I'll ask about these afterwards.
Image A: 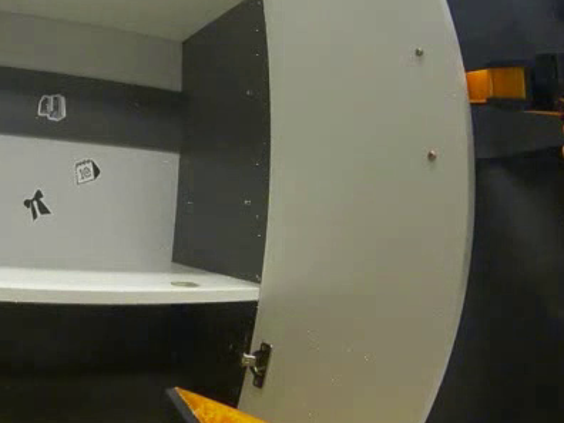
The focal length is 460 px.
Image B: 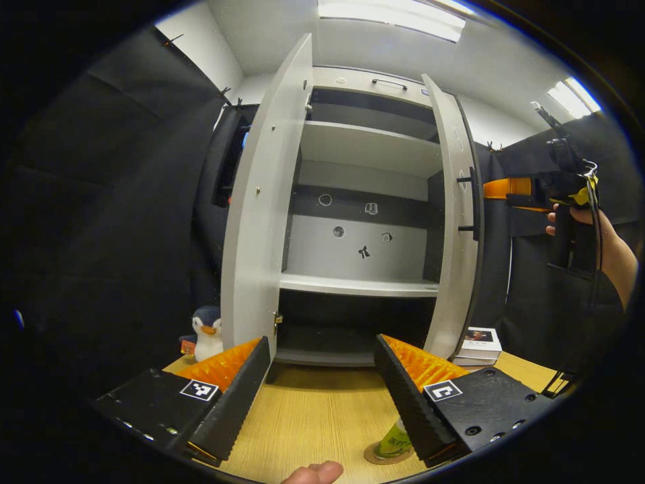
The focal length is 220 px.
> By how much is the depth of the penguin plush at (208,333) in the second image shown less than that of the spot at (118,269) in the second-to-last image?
24.7 centimeters
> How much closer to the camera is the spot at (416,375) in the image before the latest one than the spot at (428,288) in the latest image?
12.8 centimeters
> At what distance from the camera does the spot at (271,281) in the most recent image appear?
33.1 centimeters
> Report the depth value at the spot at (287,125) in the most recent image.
29.6 centimeters
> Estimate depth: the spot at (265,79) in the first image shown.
53.3 centimeters
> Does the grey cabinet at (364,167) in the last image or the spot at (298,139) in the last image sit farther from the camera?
The grey cabinet at (364,167) in the last image
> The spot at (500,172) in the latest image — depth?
94.3 centimeters
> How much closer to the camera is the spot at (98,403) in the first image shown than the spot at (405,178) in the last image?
21.0 centimeters
